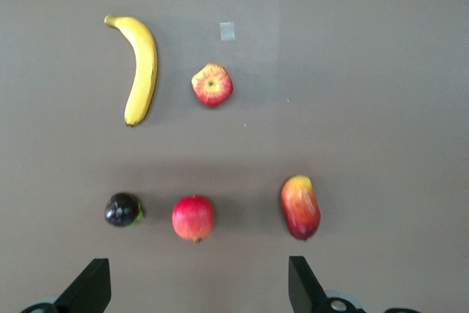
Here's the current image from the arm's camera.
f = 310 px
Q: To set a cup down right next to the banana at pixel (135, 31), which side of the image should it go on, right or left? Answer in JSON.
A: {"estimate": "left"}
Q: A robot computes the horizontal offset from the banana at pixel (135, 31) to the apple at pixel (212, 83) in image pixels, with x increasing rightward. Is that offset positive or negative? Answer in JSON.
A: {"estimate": "positive"}
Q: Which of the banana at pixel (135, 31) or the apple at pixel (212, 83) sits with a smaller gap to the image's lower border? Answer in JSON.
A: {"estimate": "the apple"}
